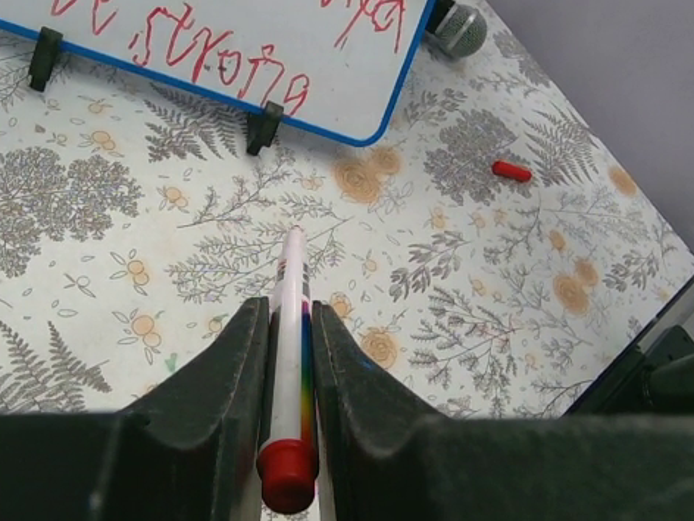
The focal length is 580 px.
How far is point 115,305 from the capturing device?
315mm

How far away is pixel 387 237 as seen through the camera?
0.45 meters

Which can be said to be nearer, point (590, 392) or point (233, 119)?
point (233, 119)

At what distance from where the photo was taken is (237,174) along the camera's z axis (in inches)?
15.83

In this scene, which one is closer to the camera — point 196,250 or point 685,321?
point 196,250

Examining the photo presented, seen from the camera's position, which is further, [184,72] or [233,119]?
[233,119]

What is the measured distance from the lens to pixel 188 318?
334 millimetres

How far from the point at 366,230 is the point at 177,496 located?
39.4 centimetres

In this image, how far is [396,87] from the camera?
0.43 m

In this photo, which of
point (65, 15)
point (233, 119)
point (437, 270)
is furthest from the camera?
point (437, 270)

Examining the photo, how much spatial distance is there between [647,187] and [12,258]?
0.70m

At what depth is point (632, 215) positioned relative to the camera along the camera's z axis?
644mm

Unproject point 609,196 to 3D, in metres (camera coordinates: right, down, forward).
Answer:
(0.279, -0.069, 0.639)

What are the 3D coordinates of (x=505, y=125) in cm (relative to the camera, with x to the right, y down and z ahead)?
(16.1, -13.8, 60.3)

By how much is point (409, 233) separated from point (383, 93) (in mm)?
109

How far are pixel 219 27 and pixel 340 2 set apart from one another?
87 millimetres

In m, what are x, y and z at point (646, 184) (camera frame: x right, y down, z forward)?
(0.365, -0.093, 0.733)

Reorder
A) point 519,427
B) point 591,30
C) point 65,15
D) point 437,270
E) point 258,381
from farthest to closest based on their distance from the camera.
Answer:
point 591,30, point 437,270, point 65,15, point 258,381, point 519,427

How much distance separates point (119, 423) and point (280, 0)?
40.3 centimetres

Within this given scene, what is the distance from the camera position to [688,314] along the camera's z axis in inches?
23.81

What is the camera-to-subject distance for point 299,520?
0.31m

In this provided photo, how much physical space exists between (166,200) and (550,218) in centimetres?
36.8

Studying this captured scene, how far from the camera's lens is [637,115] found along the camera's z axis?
0.71m
